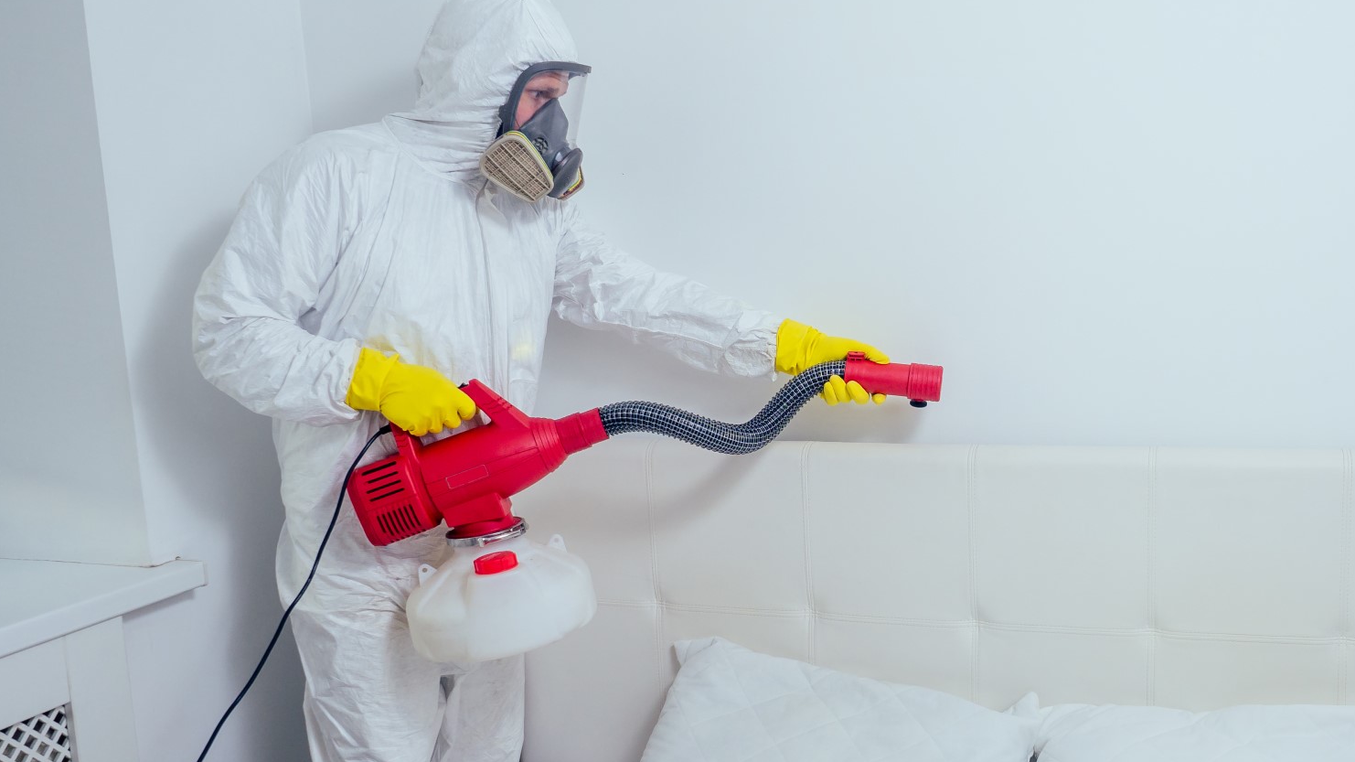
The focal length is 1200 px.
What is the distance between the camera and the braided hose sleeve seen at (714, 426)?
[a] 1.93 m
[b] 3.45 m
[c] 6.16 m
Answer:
[a] 1.93 m
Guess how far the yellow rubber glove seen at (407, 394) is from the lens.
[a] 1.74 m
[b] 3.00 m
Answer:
[a] 1.74 m
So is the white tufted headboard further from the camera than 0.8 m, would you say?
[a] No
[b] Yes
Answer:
[b] Yes
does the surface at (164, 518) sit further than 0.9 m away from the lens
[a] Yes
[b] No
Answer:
[a] Yes
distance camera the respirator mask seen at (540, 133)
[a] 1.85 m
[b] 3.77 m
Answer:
[a] 1.85 m
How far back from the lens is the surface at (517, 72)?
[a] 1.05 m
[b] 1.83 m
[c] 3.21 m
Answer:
[b] 1.83 m
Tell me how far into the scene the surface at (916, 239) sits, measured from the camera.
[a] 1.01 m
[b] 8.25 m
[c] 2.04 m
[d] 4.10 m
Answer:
[c] 2.04 m
